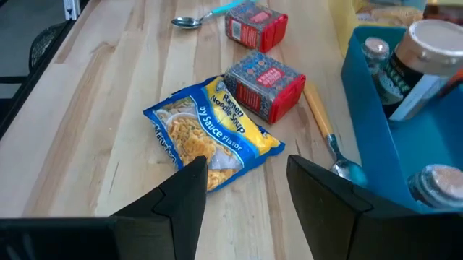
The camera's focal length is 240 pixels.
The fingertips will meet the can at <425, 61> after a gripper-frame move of 174 mm to the right, 38 mm up and 134 mm forward.
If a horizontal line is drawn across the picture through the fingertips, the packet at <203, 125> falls above it.
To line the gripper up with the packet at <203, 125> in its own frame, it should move 40 mm to the left and 32 mm down.
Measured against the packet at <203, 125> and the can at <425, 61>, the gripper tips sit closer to the packet.
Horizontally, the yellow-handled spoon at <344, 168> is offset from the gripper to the right.
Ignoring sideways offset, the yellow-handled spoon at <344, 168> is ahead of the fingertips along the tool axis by 128 mm.
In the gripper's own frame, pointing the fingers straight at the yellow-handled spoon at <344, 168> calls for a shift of 114 mm to the right and 74 mm down.
